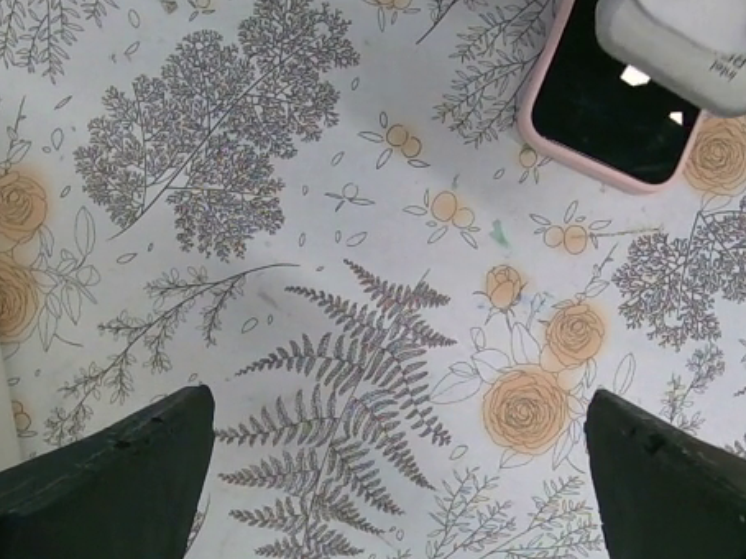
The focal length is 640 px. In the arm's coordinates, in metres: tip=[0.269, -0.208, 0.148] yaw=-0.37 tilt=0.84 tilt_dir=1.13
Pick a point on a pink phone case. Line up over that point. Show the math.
Pink phone case: at (571, 158)
Spot straight below the gripper: (375, 355)
Gap right in the picture ≈ 0.083 m
Gap up in the picture ≈ 0.087 m
Picture right, in the arm's axes = (cos(yaw), sin(yaw)) = (cos(-0.37), sin(-0.37)) = (0.932, -0.362)
Picture up, in the arm's axes = (-sin(yaw), cos(yaw)) = (0.362, 0.932)
Move = gap right × picture right + gap up × picture up = 0.083 × (0.932, -0.362) + 0.087 × (0.362, 0.932) = (0.109, 0.051) m
Target = tip + move = (0.269, -0.208) + (0.109, 0.051) = (0.378, -0.157) m
Distance to move = √(0.109² + 0.051²) = 0.120 m
Lined up to begin with (within 0.02 m)? 0.120 ≥ 0.02, so no
